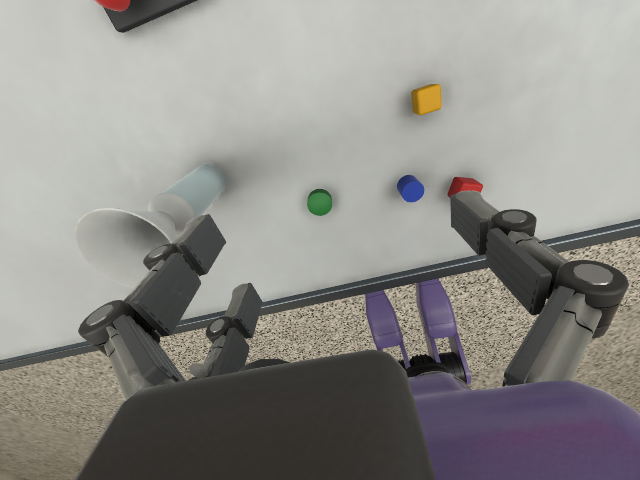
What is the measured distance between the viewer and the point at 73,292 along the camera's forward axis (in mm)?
586

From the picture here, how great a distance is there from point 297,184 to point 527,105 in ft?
1.203

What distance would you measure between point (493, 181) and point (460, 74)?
0.184 meters

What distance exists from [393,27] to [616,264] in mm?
2178

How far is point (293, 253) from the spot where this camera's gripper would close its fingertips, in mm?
378

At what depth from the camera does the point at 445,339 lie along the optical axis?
1975mm

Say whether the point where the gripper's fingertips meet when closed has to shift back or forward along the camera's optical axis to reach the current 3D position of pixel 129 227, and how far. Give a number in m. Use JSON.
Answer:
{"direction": "forward", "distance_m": 0.135}

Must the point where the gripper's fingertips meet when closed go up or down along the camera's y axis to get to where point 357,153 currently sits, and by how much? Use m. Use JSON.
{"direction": "up", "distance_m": 0.140}

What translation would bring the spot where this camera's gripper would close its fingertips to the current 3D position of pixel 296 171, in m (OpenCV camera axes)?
(-0.050, -0.115, 0.282)

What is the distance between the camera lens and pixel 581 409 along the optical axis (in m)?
0.032

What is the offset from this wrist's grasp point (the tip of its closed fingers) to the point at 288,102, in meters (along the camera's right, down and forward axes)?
(-0.057, -0.202, 0.227)

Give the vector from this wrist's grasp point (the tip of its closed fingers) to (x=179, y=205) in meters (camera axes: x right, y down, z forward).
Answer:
(-0.183, -0.041, 0.163)

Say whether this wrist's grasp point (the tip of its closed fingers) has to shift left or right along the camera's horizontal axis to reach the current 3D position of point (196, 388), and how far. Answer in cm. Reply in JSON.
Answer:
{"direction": "left", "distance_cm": 2.3}

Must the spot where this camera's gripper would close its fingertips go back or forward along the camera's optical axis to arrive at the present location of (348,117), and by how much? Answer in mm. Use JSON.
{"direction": "forward", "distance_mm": 237}

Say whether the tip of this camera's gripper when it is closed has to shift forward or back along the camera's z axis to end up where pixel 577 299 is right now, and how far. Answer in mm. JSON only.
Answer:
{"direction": "back", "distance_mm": 81}

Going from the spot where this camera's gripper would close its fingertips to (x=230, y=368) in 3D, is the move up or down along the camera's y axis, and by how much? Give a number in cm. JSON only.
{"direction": "down", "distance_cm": 6.6}

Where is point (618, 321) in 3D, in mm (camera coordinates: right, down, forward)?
(2148, 587, 1856)

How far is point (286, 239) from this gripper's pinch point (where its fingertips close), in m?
0.362

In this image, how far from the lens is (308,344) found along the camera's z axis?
6.619 feet

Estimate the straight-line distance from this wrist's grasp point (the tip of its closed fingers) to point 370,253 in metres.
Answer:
0.382
